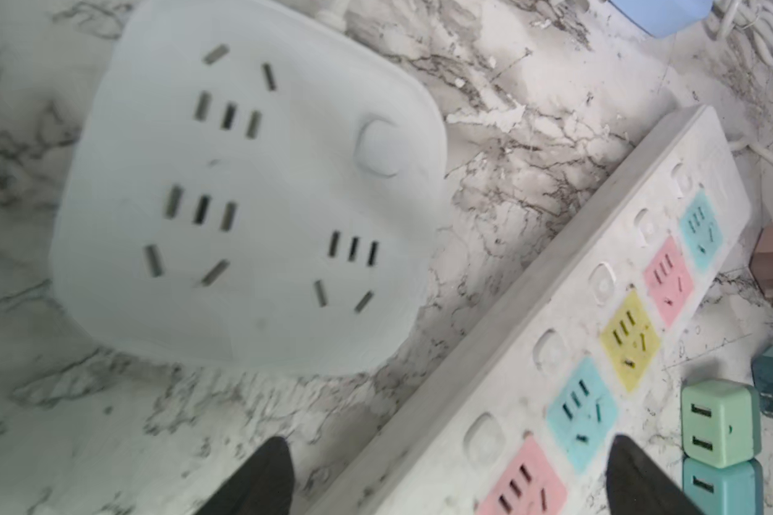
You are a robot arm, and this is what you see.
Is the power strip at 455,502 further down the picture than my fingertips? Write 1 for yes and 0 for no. 1
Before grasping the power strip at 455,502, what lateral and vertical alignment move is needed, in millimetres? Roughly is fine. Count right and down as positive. [4, 55]
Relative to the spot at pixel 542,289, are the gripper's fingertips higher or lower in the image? lower
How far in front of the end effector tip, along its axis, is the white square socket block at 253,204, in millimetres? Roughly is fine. 37
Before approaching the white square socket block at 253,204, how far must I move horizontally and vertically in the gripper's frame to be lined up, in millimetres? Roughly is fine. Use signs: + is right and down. [-50, -42]
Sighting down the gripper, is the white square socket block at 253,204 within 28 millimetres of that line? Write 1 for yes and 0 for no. 0
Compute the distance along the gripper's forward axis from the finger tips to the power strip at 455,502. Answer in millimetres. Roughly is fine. 22
